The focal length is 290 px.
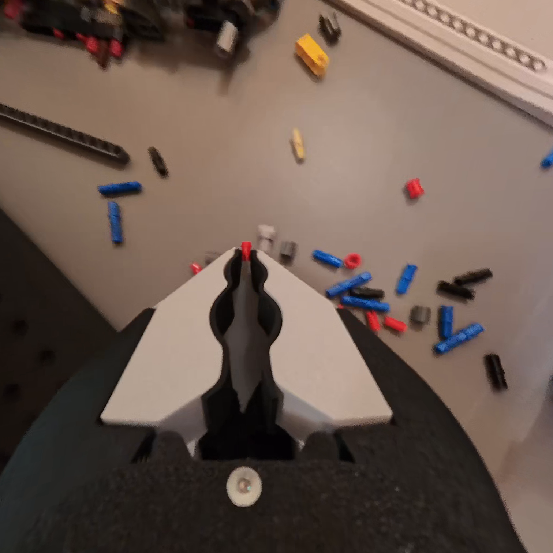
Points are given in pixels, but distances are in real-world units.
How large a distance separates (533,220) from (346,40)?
0.146 meters

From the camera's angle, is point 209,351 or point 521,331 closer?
point 209,351

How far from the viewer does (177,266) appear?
163 millimetres

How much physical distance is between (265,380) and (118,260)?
0.431ft

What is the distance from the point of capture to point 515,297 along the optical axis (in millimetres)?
164

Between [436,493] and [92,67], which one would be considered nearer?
[436,493]

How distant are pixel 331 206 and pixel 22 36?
0.231m

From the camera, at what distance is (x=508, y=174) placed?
0.173m

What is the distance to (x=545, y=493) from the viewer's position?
0.492ft

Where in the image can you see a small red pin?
[245,249]

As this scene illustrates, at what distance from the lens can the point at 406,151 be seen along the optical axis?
17.4 cm

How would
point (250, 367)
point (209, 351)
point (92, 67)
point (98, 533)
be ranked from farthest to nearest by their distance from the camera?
1. point (92, 67)
2. point (250, 367)
3. point (209, 351)
4. point (98, 533)

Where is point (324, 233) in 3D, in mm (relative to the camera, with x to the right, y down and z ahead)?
(25, -24, 167)

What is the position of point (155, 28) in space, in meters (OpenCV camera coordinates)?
(-0.075, -0.150, 0.175)

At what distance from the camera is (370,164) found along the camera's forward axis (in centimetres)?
17.3

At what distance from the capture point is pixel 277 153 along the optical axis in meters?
0.174

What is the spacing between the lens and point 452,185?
17.2 centimetres

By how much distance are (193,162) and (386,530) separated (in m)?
0.178

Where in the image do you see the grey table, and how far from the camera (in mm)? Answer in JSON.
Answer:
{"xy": [240, 159], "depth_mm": 173}
